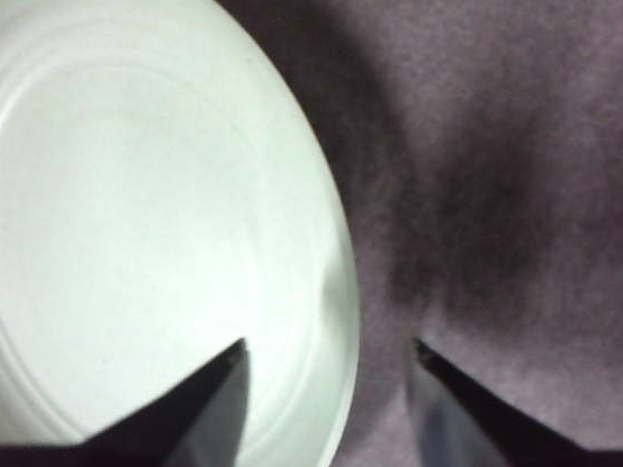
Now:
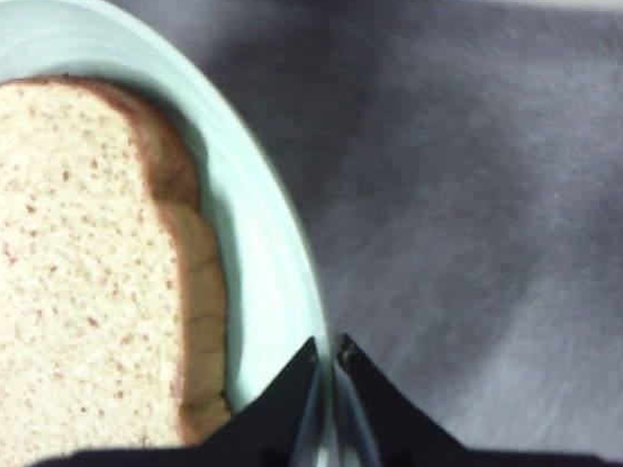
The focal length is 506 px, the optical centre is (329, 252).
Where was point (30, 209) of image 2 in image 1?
out of view
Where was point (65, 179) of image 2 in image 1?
out of view
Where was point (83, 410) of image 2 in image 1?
out of view
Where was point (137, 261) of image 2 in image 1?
out of view
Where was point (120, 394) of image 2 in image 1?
out of view
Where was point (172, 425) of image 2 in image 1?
out of view
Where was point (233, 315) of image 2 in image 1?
out of view
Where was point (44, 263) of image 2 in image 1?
out of view
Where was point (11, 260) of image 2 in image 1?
out of view
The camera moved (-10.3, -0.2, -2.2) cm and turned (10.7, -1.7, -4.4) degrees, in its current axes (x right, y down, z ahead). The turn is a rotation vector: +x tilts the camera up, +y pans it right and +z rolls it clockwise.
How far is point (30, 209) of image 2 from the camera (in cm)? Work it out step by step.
Same point in image 1: out of view, so can't triangulate
Estimated depth ≈ 16.3 cm
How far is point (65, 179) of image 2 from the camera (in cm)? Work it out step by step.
Same point in image 1: out of view, so can't triangulate
Estimated depth ≈ 15.5 cm
